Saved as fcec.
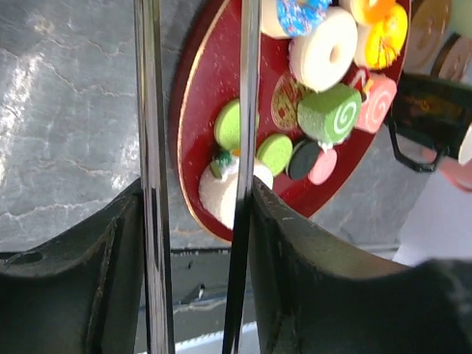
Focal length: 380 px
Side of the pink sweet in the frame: right.
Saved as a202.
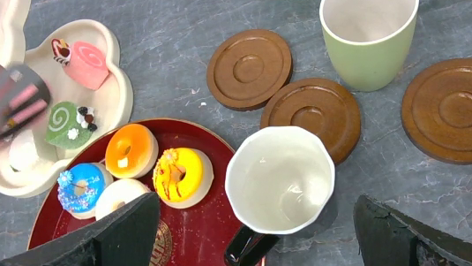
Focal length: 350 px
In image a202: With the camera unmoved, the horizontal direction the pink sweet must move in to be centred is right.
